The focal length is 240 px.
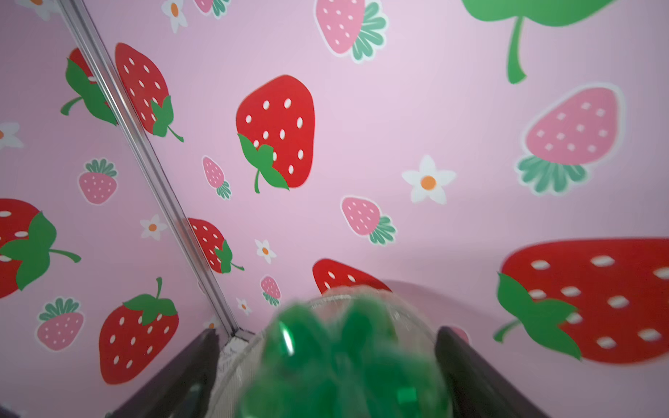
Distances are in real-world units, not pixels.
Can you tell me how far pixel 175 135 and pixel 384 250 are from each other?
0.510m

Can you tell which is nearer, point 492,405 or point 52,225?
point 492,405

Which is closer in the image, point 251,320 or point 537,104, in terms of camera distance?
point 537,104

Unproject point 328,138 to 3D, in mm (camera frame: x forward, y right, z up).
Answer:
(364, -10, 99)

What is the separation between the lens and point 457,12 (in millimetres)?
237

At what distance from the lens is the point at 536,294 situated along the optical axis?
1.028 feet

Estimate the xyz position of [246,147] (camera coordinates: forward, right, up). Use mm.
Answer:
(454, -167, 108)

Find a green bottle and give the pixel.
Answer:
(344,368)

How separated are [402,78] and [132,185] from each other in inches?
25.70

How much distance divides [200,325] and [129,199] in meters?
0.389

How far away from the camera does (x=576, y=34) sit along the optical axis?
0.208 metres

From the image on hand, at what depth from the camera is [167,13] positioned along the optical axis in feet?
1.328

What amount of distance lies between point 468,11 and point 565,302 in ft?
1.065

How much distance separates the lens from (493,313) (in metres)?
0.353

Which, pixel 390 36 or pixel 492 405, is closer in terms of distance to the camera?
pixel 492 405

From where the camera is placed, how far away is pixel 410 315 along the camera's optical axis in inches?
11.84

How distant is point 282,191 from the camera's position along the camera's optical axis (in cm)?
45.7

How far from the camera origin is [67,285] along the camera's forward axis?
0.489 metres
